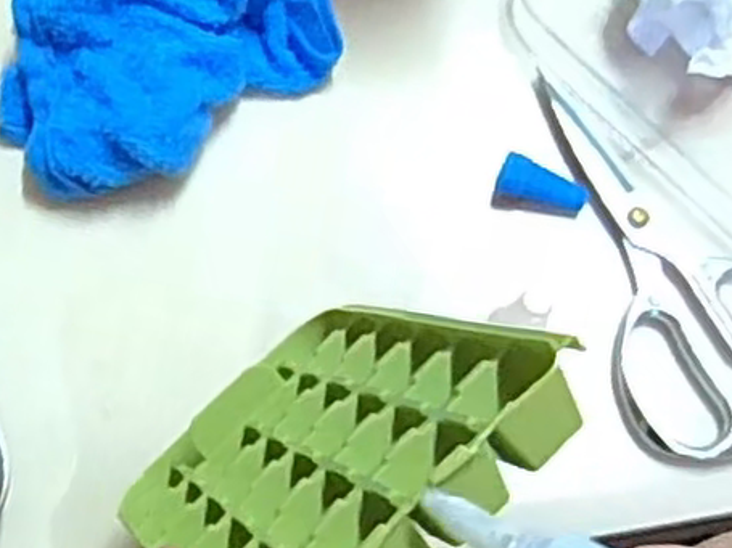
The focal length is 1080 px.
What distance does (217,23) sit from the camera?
0.463 meters

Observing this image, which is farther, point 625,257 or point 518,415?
point 625,257

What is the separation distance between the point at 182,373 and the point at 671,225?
0.217 meters

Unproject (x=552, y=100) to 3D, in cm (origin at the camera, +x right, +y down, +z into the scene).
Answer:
(8.3, -7.7, 49.0)

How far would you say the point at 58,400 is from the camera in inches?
16.85

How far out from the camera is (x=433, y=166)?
1.584ft

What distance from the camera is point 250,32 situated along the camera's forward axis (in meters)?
0.476

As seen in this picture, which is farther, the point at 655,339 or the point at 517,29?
the point at 517,29

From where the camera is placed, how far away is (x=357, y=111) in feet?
1.598

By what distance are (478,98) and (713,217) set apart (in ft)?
0.378

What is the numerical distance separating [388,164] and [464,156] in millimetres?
34

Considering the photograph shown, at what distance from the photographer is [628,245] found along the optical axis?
46.4 cm

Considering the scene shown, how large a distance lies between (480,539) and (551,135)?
292mm

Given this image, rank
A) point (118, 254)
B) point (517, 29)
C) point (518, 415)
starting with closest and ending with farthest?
point (518, 415) → point (118, 254) → point (517, 29)

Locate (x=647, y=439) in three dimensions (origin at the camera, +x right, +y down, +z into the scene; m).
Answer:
(0.115, 0.068, 0.435)

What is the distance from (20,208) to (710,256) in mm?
294

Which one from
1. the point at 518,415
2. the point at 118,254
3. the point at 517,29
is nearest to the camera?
the point at 518,415

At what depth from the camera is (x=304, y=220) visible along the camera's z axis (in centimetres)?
47.0

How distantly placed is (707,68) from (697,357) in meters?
0.130

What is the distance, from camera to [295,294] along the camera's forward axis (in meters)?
0.462

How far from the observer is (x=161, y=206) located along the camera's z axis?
0.461 meters

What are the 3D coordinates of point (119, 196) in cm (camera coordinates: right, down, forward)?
(-10.5, -3.3, 46.4)
